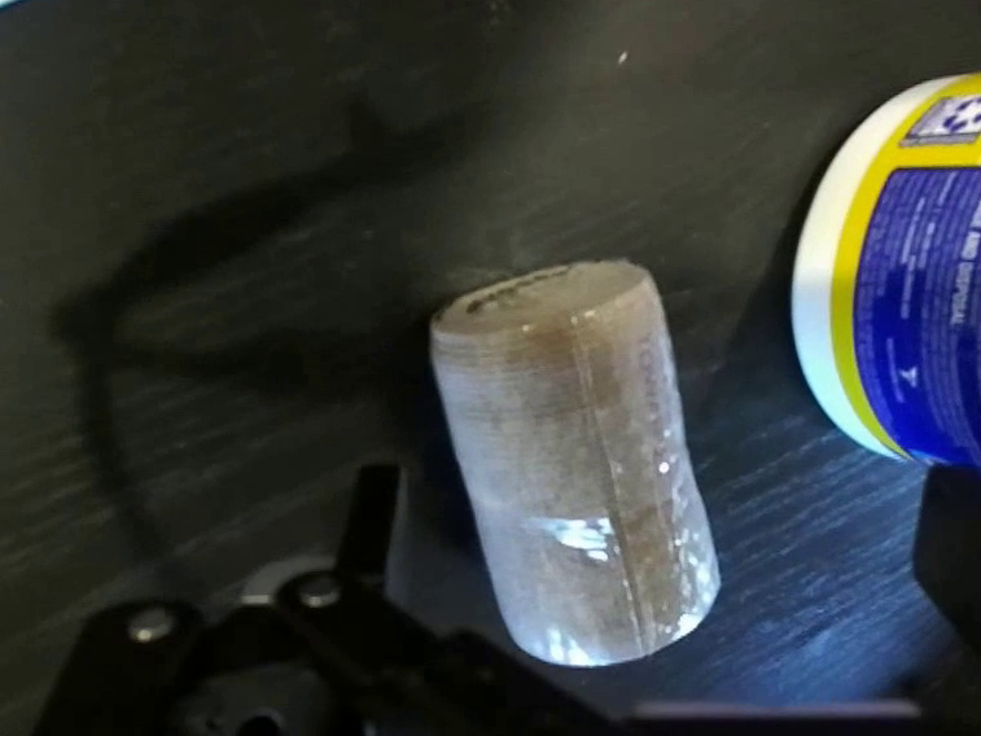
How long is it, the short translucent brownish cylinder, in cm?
8.7 cm
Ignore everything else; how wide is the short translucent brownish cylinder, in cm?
4.8 cm
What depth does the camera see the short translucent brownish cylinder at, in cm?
19.1 cm
